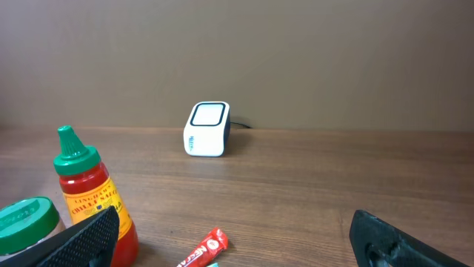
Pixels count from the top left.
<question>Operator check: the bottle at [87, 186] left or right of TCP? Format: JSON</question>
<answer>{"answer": "left"}</answer>
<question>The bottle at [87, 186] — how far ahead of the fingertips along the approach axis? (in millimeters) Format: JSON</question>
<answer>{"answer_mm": 121}</answer>
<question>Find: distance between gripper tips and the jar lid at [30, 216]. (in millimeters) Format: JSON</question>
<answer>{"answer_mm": 291}</answer>
